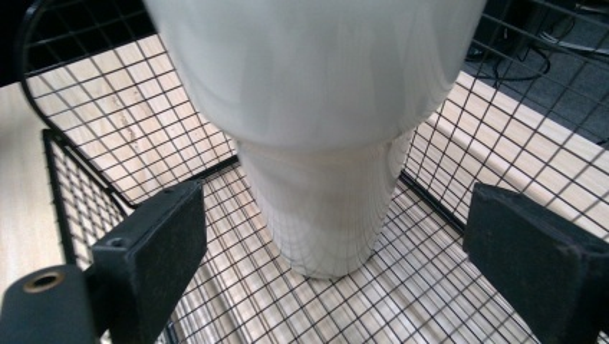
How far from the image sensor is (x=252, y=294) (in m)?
0.210

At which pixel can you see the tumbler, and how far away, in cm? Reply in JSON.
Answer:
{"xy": [323, 178], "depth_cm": 11.0}

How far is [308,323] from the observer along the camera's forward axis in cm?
19.8

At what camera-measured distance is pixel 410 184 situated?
0.253 metres

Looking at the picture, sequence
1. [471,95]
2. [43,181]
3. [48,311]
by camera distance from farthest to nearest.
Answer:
[471,95] > [43,181] > [48,311]

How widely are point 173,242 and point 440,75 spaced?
79 mm

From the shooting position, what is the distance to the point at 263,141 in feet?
0.293

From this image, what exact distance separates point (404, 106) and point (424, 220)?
17.6 centimetres

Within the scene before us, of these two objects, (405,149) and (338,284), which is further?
(338,284)

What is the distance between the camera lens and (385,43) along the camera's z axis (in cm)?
6.5

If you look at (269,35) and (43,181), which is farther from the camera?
(43,181)

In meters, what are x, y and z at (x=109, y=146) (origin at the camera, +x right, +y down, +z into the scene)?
(-0.191, -0.026, 0.307)

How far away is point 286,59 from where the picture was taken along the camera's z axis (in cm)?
6.6

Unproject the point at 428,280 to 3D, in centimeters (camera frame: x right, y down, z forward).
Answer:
(8.5, 7.2, 20.9)

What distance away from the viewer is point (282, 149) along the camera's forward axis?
91 millimetres

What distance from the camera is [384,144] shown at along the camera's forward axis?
9.6 cm

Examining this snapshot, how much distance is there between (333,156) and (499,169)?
0.226 m

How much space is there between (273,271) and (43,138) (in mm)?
159
